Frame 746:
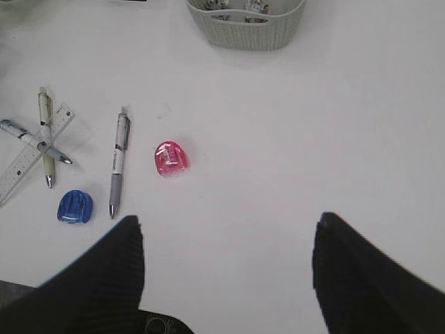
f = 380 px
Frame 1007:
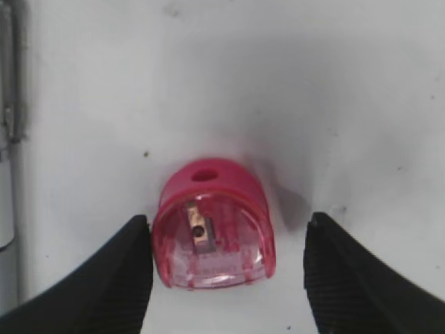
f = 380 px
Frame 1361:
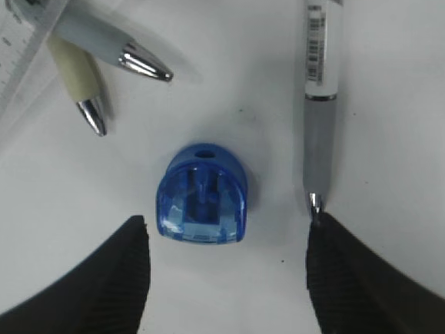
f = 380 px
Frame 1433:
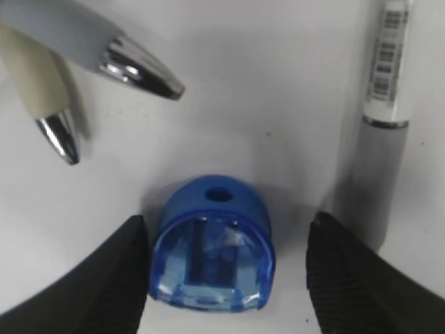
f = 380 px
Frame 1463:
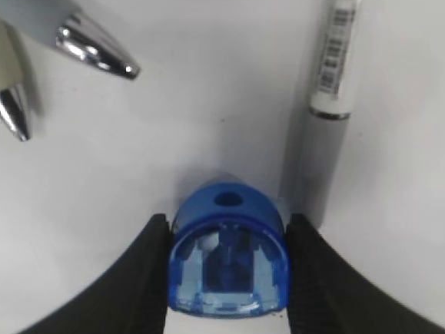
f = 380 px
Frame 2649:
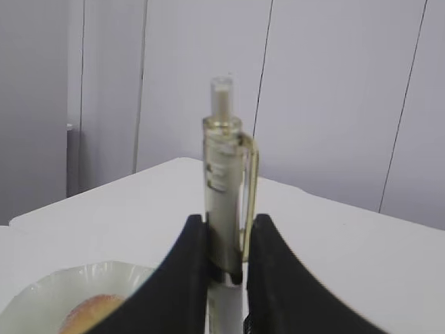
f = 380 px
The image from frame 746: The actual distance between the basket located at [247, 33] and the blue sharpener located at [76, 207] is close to 0.301 m.
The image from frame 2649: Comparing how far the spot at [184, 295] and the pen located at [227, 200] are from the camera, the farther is the pen located at [227, 200].
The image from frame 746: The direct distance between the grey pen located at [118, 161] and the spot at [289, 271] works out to 0.249 m.
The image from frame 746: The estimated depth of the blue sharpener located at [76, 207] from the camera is 0.469 m.
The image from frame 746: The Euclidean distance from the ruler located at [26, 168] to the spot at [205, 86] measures 0.253 m.
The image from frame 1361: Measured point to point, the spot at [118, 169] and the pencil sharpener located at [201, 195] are 0.042 m apart.
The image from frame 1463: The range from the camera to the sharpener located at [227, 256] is 0.104 m.
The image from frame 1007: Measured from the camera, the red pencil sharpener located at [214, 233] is 0.109 m away.
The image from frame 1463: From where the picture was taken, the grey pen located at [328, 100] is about 0.101 m away.
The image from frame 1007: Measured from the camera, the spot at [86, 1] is 0.098 m away.
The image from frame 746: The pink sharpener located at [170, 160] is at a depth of 0.470 m.
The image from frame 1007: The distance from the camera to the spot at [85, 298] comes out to 0.076 m.
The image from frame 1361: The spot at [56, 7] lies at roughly 0.115 m from the camera.
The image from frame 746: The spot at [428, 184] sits 0.438 m from the camera.
